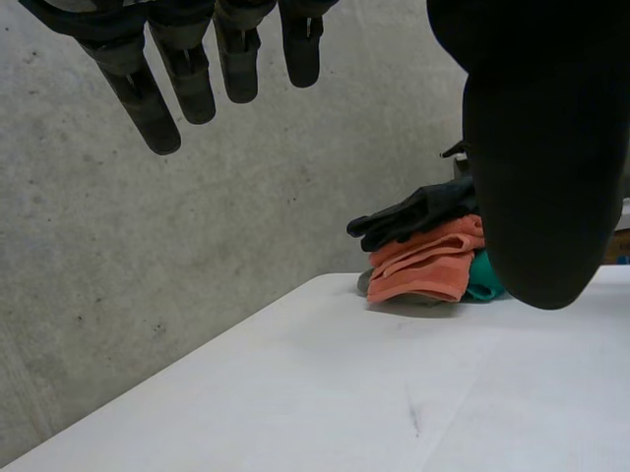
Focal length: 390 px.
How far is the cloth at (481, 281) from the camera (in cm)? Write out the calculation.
True span ≈ 6.5 cm
Opposite edges: (471, 262), (490, 299)
Span in pixels = √((490 - 471)² + (299 - 262)²) = 42 px
Distance = focal length × true span / span in pixels = 390 × 6.5 / 42 = 60.4 cm
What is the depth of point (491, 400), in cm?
39.0
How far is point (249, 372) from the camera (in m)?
0.600
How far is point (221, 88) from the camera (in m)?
0.835
